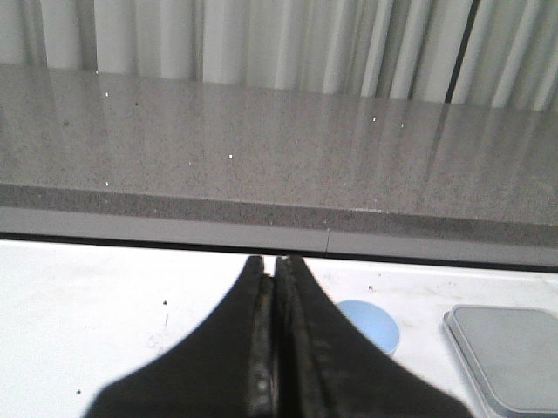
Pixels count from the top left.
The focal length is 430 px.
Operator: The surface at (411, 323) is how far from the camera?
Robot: About 0.557 m
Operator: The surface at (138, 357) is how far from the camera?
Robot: About 0.475 m
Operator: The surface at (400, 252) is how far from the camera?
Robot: About 0.658 m
